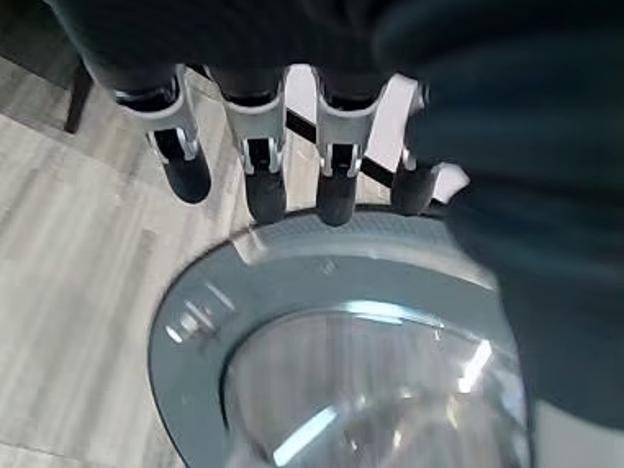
> Distance of the surface at (138,290) from the lens? Round it.
The scene depth at the surface at (138,290) is 83 centimetres.
> How much distance lies between the surface at (104,118) and the surface at (256,359), point to point? Round it.
The distance from the surface at (104,118) to the surface at (256,359) is 78 centimetres.
> What's the length of the vector from the surface at (63,82) to the surface at (90,400)? Round it.
The distance separating the surface at (63,82) and the surface at (90,400) is roughly 62 centimetres.
> In this image, which is closer: the surface at (169,378) or the surface at (90,400)?
Checking the surface at (169,378) against the surface at (90,400), the one with less depth is the surface at (169,378).
